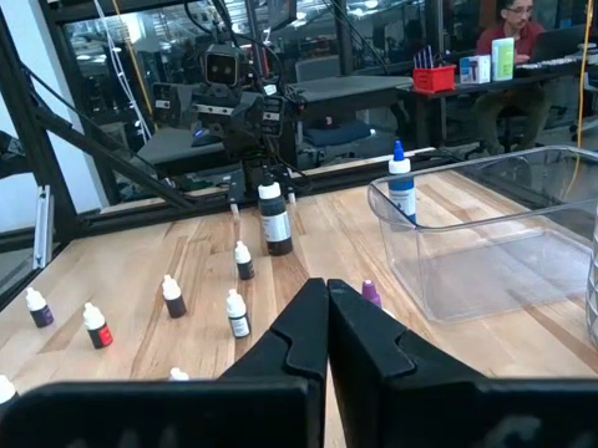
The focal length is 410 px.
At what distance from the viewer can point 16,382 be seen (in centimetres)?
36.9

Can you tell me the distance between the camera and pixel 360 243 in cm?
52.9

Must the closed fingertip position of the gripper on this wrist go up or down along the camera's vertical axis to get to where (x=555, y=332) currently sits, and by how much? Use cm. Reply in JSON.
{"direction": "down", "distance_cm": 7.0}

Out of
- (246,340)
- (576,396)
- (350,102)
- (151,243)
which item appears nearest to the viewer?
(576,396)

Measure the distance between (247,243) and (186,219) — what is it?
193 mm

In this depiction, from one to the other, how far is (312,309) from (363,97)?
1.27m

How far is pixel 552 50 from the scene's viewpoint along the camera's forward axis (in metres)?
2.70

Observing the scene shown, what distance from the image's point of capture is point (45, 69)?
2233 mm

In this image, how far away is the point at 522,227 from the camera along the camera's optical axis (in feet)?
1.11

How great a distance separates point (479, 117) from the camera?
285.3 cm

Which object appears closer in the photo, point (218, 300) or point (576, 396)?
point (576, 396)

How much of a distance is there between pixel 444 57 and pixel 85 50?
2304 millimetres

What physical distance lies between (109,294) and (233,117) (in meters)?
0.28

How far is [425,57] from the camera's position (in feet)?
8.86

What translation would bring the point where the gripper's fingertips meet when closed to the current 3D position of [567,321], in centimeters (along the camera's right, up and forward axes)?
(21.7, -6.3, 23.3)

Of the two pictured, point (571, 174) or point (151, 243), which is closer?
point (571, 174)

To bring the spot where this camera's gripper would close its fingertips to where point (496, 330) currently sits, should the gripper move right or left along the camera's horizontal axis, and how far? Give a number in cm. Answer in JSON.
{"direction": "right", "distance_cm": 16.0}

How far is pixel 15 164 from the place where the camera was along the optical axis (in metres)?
0.92

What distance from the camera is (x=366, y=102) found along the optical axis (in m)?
1.27

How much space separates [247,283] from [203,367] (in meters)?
0.14

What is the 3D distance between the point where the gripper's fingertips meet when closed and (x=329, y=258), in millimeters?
398

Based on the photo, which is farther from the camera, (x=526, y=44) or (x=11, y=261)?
(x=526, y=44)

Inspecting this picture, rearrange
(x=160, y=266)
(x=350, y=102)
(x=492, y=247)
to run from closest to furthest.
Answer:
1. (x=492, y=247)
2. (x=160, y=266)
3. (x=350, y=102)

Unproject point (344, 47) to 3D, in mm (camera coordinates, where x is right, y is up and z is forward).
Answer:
(227, 885, 2041)

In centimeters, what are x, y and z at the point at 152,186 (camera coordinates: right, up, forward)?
(-26.7, 6.9, 73.1)

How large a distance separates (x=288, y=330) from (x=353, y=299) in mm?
22

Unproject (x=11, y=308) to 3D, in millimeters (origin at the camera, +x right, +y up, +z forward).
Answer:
(-368, -108, 504)
